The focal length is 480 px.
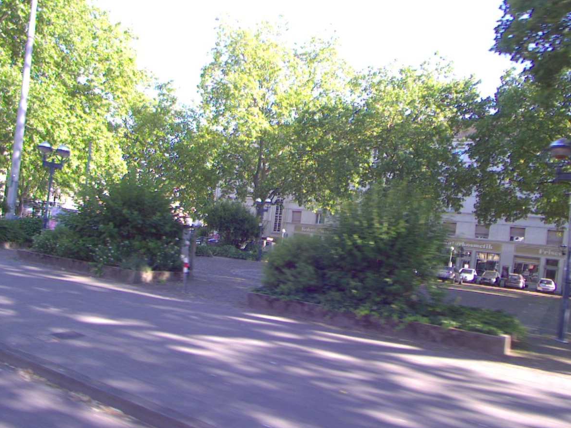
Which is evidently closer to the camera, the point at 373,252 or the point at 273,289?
the point at 373,252

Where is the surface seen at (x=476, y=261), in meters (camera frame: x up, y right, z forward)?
(-5.44, 22.86, 56.87)

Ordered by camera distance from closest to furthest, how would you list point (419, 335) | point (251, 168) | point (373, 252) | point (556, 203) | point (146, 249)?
point (419, 335) → point (373, 252) → point (146, 249) → point (556, 203) → point (251, 168)

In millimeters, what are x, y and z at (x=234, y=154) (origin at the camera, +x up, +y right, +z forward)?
(5410, -4831, 46182)

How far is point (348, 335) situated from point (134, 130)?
48.7 meters

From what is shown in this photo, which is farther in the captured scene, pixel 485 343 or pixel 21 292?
pixel 21 292

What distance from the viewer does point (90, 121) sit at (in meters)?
36.2

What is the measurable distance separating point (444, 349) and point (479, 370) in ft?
3.49

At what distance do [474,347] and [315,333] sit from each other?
247 centimetres

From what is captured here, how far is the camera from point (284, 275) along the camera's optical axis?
974 centimetres

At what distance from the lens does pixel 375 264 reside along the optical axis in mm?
8633

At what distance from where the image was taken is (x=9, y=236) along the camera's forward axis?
55.0ft

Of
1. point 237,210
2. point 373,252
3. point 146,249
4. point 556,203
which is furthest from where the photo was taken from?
point 556,203

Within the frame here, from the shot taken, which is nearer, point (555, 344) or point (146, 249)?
point (555, 344)

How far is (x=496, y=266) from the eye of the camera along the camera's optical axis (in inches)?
2586

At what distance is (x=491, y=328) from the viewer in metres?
7.39

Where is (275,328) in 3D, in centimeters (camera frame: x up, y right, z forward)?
(-179, -17, 759)

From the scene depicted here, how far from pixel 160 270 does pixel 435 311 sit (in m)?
7.00

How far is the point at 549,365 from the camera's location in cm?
702

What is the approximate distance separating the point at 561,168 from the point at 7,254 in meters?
15.2

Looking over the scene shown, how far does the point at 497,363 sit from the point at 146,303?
611cm

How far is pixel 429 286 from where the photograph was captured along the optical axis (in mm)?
8281

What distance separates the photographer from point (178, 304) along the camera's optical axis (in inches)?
359
